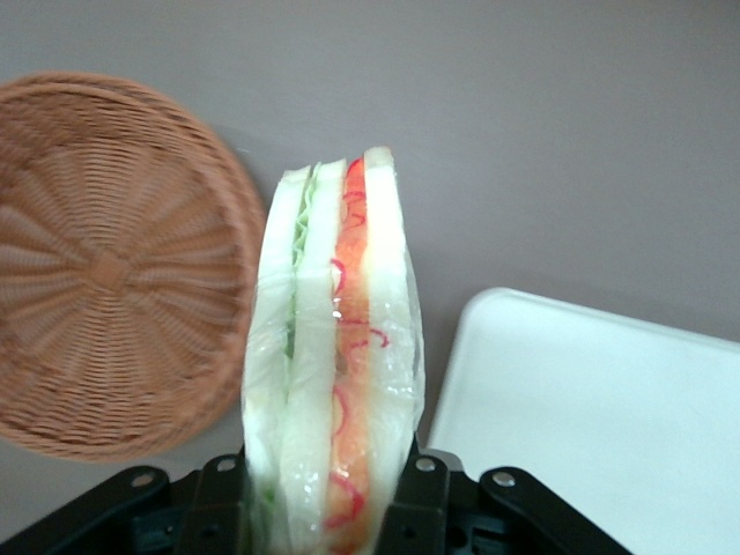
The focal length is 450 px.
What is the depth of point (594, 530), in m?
0.091
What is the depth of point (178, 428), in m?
0.345
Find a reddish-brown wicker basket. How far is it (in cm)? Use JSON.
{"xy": [132, 216], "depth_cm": 36.6}
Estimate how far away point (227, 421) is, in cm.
39.8
